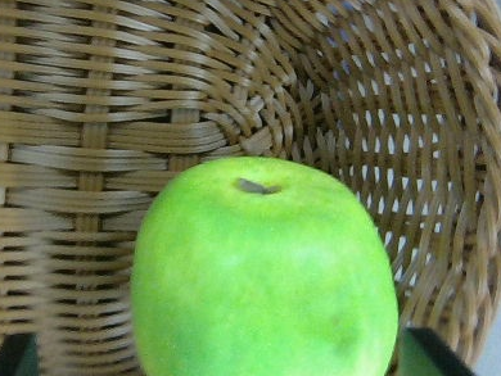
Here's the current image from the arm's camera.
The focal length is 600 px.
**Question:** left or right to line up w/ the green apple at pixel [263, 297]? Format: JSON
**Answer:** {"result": "right"}

